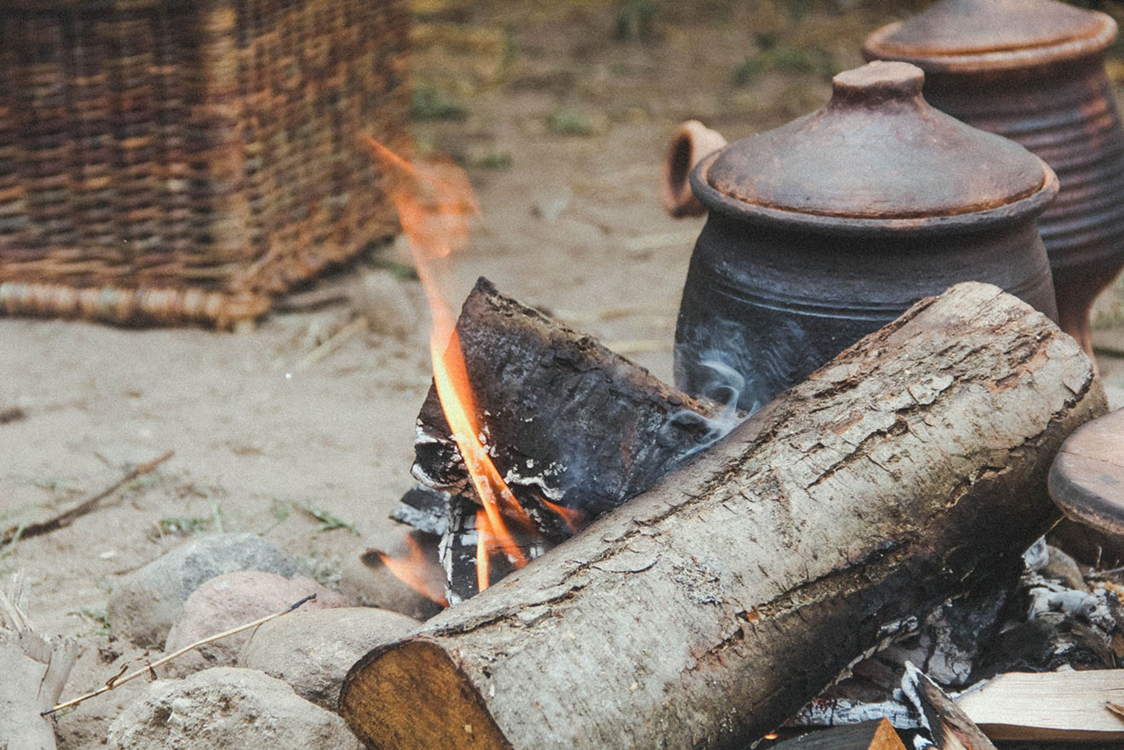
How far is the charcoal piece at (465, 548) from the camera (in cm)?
225.4
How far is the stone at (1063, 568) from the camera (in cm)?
255.7
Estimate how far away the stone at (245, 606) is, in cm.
228.9
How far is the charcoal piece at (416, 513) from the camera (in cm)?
252.0
